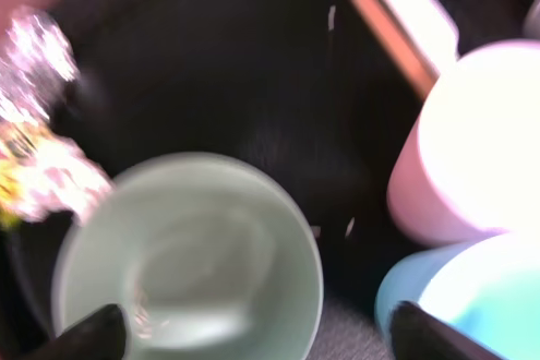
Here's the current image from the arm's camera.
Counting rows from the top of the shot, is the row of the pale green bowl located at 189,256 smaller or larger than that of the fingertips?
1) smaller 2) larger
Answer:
1) smaller
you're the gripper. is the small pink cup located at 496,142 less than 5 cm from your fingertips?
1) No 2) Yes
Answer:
1) No
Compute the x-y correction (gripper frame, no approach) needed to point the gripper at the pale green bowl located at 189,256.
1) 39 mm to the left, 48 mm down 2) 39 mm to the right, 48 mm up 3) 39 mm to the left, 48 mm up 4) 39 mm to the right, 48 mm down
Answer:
1) 39 mm to the left, 48 mm down
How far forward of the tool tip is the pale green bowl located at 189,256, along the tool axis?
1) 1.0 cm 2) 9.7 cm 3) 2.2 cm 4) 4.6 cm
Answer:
2) 9.7 cm
